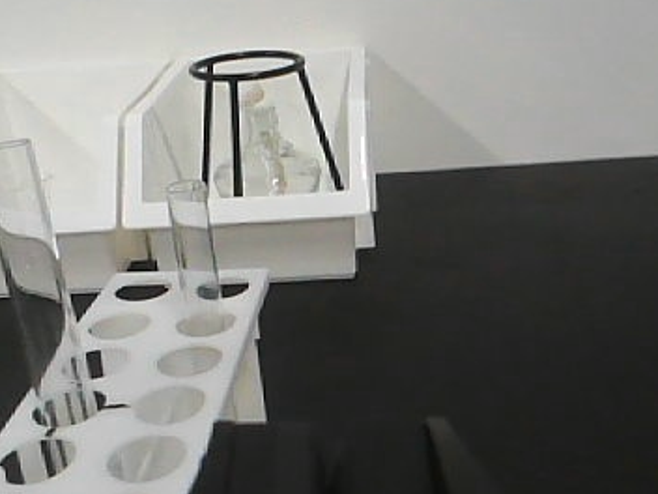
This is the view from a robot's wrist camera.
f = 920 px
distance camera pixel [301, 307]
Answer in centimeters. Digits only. 56.9
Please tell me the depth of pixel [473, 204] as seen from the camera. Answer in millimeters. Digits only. 708
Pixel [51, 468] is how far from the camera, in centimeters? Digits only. 27.8
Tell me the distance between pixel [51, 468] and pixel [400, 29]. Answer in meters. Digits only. 0.548
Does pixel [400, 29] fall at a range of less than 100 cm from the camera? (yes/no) yes
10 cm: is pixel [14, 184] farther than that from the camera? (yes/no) yes
